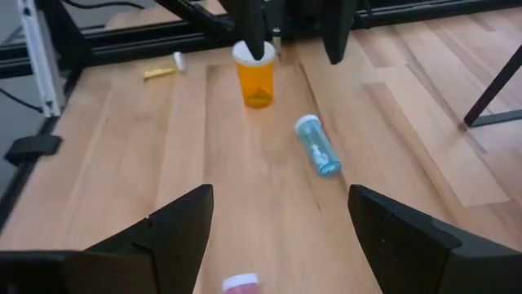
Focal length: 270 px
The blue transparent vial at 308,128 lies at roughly 28cm from the camera.
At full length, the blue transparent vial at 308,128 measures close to 7cm.
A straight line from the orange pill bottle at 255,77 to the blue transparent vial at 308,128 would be 8cm long.
